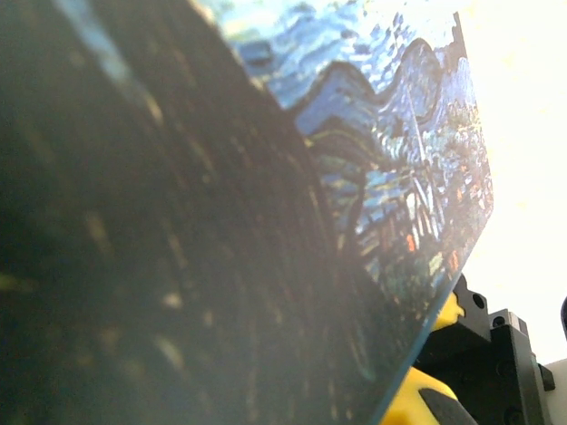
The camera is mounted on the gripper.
### Could you estimate how far the point at (x=526, y=51) is from the camera?
Around 51.4cm

### please estimate depth for the point at (x=541, y=353)
Around 58.3cm

### Could you check which is nearer to the camera, the point at (x=476, y=329) or the point at (x=505, y=24)?
The point at (x=476, y=329)

### Which one's further back, the point at (x=539, y=407) or the point at (x=278, y=239)?
The point at (x=539, y=407)

### the camera and the point at (x=512, y=80) more than 31cm apart? (Y/N)
Y

### Distance from the point at (x=526, y=51) to the point at (x=539, y=407)?
Around 56.4cm

